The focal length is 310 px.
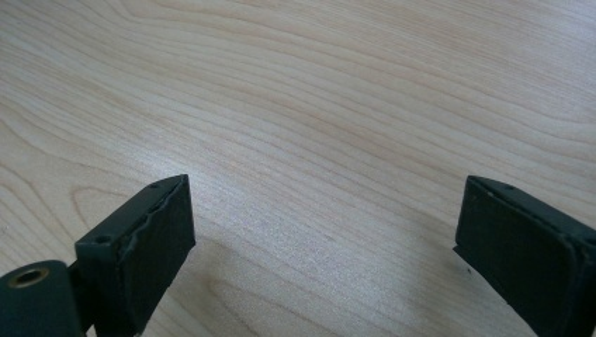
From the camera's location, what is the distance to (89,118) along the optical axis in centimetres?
13.6

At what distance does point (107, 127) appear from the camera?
0.133 meters

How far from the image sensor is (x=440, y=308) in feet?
0.318

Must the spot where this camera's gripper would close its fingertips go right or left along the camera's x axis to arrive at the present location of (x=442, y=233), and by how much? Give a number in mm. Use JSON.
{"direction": "right", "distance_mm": 43}

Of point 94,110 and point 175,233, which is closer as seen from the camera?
point 175,233

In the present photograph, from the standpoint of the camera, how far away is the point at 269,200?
0.380ft

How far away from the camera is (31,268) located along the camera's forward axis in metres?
0.057

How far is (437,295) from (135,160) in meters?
0.123

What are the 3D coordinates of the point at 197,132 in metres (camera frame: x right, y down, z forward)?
(-0.043, -0.015, 0.131)

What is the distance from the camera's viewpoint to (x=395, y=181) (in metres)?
0.118

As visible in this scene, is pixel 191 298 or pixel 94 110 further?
pixel 94 110

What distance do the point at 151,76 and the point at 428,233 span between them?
0.462 ft

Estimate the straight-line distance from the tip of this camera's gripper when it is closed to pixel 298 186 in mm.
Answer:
10

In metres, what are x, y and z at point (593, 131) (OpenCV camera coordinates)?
(0.124, -0.015, 0.127)

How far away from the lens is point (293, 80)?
0.471 feet

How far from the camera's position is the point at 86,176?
0.400 ft

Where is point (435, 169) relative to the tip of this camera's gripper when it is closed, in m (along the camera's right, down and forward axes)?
(0.045, -0.006, 0.008)

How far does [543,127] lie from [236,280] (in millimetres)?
139

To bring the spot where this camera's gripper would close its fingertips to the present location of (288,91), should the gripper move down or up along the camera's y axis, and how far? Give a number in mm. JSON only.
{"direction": "up", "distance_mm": 42}

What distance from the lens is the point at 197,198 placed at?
11.7 centimetres

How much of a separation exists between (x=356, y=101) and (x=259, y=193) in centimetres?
6.0

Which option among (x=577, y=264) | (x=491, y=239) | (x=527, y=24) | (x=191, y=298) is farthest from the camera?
(x=527, y=24)

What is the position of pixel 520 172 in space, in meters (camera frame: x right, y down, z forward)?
(0.088, 0.002, 0.119)

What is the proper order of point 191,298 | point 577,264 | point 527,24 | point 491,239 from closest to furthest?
point 577,264 < point 491,239 < point 191,298 < point 527,24

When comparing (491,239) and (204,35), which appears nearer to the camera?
(491,239)

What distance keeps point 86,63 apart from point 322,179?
0.133 metres

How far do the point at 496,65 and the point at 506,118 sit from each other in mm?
32
